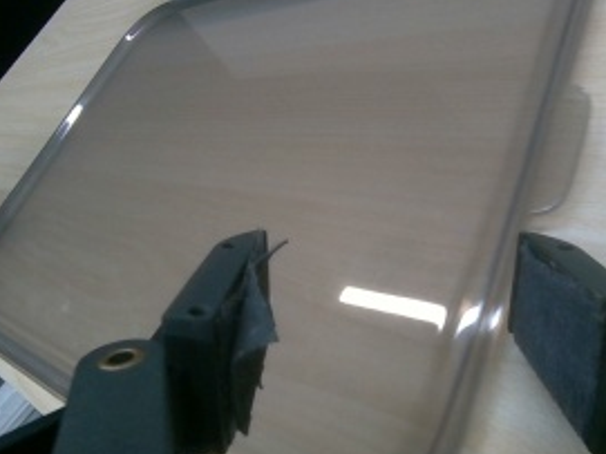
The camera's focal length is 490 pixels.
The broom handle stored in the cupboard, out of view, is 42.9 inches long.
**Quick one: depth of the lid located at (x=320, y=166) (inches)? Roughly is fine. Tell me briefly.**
Depth: 7 in.

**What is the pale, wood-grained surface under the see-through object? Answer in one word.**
Table

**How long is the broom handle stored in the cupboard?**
The broom handle is 42.9 inches long.

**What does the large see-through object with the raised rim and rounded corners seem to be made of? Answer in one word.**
Plastic

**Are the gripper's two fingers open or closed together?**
The gripper's two fingers are open, with a wide gap between them.

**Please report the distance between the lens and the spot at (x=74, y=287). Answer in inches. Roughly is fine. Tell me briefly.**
Estimated at 9 in.

